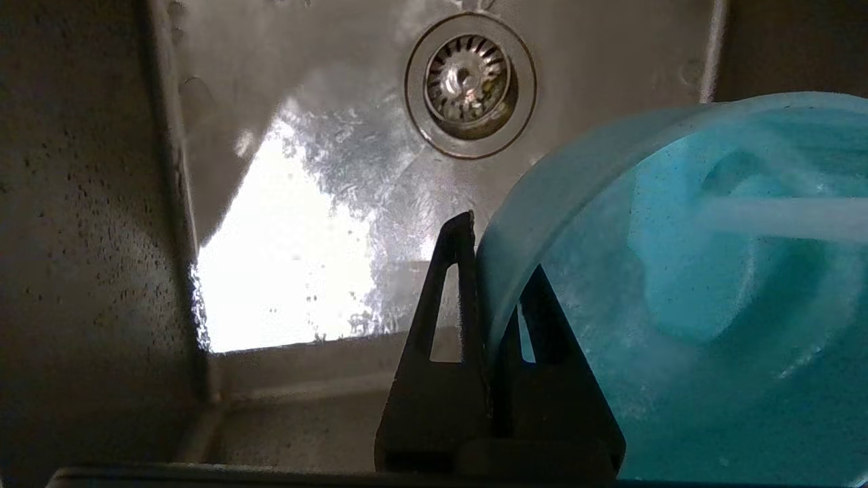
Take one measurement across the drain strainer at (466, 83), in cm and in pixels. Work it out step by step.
Actual size ≈ 11.6 cm
Edges: (411, 56), (529, 115)
Size in pixels = √((529 - 411)² + (115 - 56)²) = 132 px
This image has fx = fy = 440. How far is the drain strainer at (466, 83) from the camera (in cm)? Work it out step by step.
Distance from the camera = focal length · actual size / size in pixels = 440 · 11.6 / 132 = 38.7 cm
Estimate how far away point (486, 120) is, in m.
0.388
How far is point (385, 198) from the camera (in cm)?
38.2
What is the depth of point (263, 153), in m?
0.345
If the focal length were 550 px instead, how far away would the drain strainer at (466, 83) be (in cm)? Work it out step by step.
Distance from the camera = focal length · actual size / size in pixels = 550 · 11.6 / 132 = 48.3 cm
